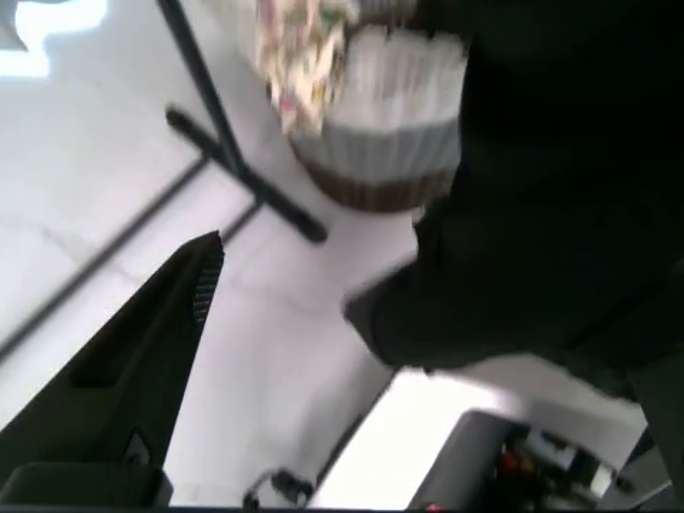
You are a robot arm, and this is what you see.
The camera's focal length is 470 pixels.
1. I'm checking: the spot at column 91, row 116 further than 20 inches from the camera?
Yes.
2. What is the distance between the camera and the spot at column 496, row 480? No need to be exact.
23 inches.
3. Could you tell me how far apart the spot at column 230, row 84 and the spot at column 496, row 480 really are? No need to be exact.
34 inches.
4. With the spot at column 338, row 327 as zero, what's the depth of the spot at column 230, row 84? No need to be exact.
6 inches.
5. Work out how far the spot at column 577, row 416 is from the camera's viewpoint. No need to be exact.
21 inches.
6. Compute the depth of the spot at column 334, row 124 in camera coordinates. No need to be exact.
23 inches.
